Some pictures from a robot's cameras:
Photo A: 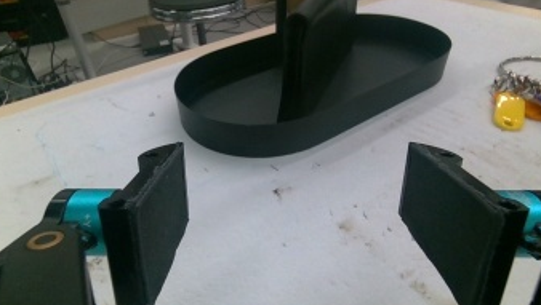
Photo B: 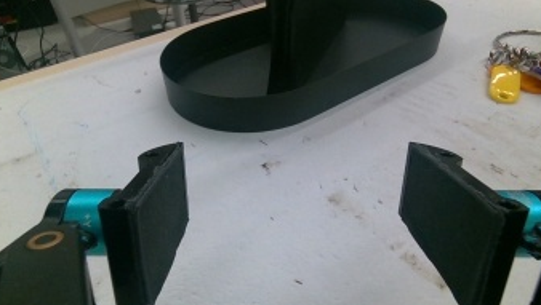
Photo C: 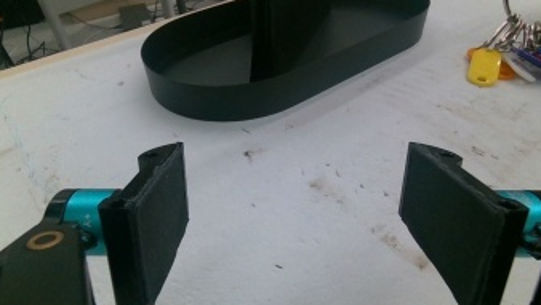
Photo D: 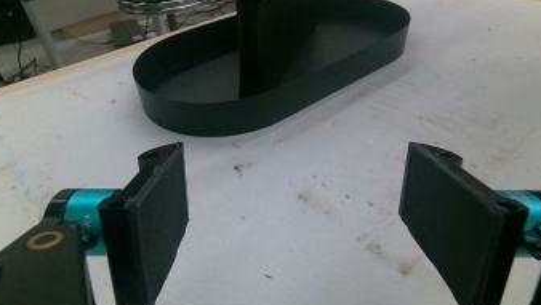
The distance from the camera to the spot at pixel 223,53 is 0.37 metres.
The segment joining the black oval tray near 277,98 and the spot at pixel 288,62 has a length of 0.09 metres.
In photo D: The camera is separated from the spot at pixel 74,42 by 2.11 metres.
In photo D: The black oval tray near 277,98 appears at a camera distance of 0.26 metres.
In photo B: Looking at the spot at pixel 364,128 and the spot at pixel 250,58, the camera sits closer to the spot at pixel 364,128.
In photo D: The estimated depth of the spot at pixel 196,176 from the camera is 0.23 metres.
